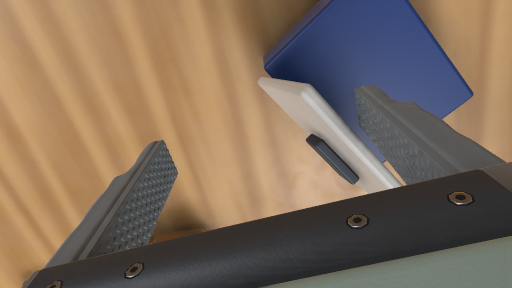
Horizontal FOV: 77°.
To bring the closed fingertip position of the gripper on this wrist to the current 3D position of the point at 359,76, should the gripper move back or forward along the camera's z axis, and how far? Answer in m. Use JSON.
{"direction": "forward", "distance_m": 0.090}

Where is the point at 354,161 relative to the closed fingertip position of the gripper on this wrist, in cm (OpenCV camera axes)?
(5.9, 1.7, 1.6)

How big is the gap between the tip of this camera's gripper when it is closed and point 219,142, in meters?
0.182

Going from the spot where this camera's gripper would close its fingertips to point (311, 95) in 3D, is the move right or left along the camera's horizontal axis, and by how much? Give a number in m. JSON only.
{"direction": "right", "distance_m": 0.025}

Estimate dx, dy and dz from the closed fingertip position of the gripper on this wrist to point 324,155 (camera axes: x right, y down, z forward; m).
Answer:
(0.045, 0.014, 0.040)

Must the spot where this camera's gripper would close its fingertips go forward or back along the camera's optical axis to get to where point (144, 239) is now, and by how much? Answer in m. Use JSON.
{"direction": "back", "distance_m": 0.047}

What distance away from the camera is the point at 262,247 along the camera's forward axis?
0.222ft

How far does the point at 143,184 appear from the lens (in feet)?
0.491

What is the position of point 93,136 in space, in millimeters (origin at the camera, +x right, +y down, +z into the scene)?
(-182, -8, 359)

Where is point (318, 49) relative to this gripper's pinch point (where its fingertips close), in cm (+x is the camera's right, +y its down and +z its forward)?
(4.9, -7.2, 8.1)

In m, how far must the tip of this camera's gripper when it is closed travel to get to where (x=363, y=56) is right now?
0.138

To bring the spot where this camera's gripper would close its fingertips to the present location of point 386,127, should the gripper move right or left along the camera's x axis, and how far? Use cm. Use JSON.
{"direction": "right", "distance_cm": 5.2}

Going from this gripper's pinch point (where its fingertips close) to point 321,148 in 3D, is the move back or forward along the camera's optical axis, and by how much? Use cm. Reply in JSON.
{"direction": "forward", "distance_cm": 3.8}

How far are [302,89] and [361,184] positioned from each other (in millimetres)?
146

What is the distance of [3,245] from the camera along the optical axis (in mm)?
424

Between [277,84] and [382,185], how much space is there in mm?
90

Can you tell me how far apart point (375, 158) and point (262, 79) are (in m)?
0.114

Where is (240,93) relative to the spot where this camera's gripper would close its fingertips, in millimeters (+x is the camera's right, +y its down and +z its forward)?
(-19, -47, 153)

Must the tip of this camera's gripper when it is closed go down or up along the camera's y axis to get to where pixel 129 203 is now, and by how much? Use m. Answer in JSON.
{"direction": "down", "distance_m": 0.031}

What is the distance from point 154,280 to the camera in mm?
68
